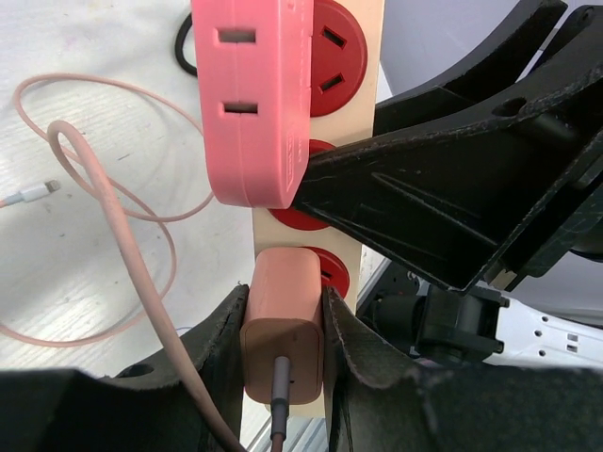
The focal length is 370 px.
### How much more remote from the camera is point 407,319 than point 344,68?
About 0.304 m further away.

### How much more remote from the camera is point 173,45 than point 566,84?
About 0.213 m further away.

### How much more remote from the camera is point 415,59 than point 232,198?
About 0.476 m further away.

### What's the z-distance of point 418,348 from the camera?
Approximately 0.390 m.

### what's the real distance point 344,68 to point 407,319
Around 0.356 m, point to point.

